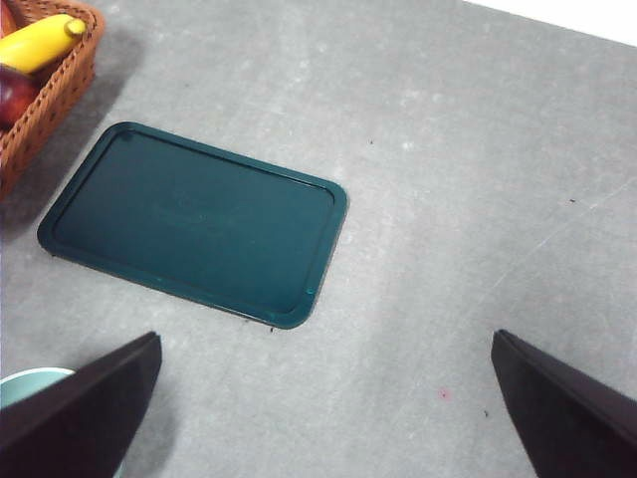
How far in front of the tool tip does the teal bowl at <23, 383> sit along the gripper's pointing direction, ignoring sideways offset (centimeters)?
16.1 centimeters or so.
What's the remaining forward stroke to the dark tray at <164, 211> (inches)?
Roughly 12.6 inches ahead of the tips.
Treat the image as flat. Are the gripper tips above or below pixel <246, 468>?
The gripper tips appear above pixel <246, 468> in the image.
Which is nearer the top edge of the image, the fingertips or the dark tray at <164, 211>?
The dark tray at <164, 211> is nearer the top of the image than the fingertips.
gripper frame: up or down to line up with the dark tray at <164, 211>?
You'd move down.
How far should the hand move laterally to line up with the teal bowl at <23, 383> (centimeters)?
Something like 22.0 centimeters left.
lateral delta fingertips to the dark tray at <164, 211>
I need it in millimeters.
For the dark tray at <164, 211>: 160 millimeters left.
